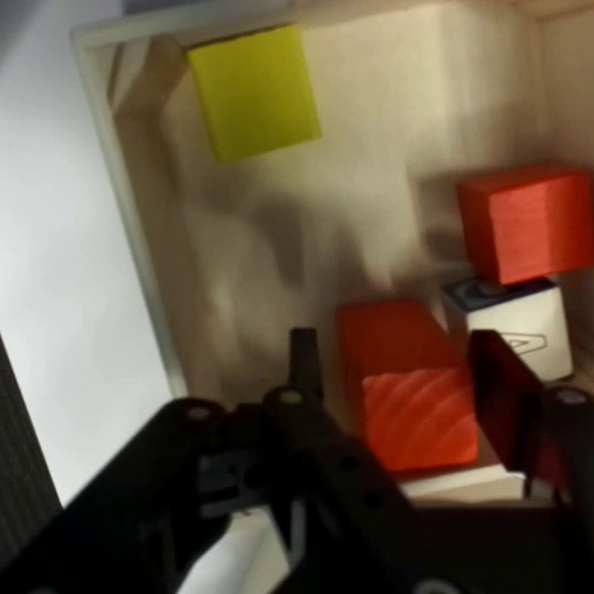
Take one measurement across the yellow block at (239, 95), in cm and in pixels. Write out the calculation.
Physical size ≈ 3.0 cm
Opposite edges: (199, 106), (309, 77)
Size in the image = √((309 − 199)² + (106 − 77)²) = 114 px
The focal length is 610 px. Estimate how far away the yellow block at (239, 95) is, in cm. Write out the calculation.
Distance = focal length × physical size / size in the image = 610 × 3.0 / 114 = 16.1 cm
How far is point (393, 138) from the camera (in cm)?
19.6
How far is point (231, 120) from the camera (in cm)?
16.2
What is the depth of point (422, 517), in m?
0.086
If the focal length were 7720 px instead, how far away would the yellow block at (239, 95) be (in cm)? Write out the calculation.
Distance = focal length × physical size / size in the image = 7720 × 3.0 / 114 = 203.2 cm
